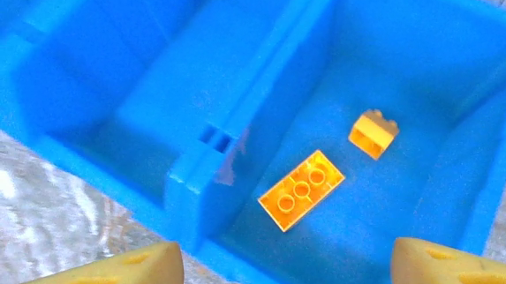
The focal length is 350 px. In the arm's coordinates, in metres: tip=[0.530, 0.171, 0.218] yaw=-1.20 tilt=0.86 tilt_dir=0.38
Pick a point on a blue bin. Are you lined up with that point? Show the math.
Blue bin: at (264, 122)
Going straight down, the gripper lands at: (290, 272)
Gap right in the image ≈ -0.016 m
Gap up in the image ≈ 0.092 m
Image right, in the arm's axes = (cos(yaw), sin(yaw)) = (cos(-1.20), sin(-1.20)) = (0.362, -0.932)
Image up, in the arm's axes = (-sin(yaw), cos(yaw)) = (0.932, 0.362)
Move = gap right * image right + gap up * image up = -0.016 * (0.362, -0.932) + 0.092 * (0.932, 0.362) = (0.080, 0.048) m
Goal = tip + move = (0.530, 0.171) + (0.080, 0.048) = (0.610, 0.219) m
Length of the move = sqrt(0.080^2 + 0.048^2) = 0.093 m
Lined up (within 0.02 m)? 0.093 >= 0.02, so no
